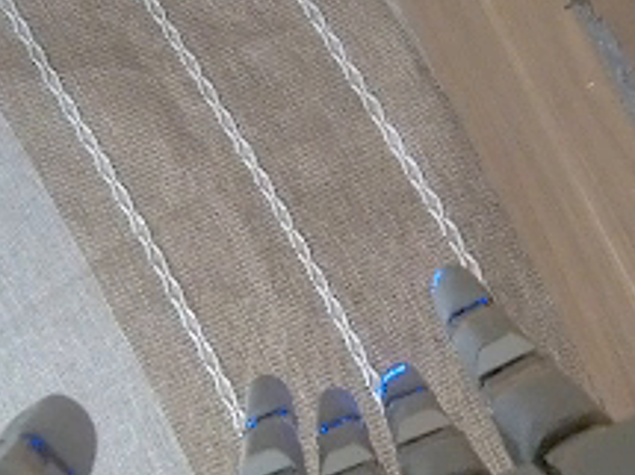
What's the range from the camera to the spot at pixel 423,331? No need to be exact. 49cm.
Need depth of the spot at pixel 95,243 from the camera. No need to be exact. 55cm.
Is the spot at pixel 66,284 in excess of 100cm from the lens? No.
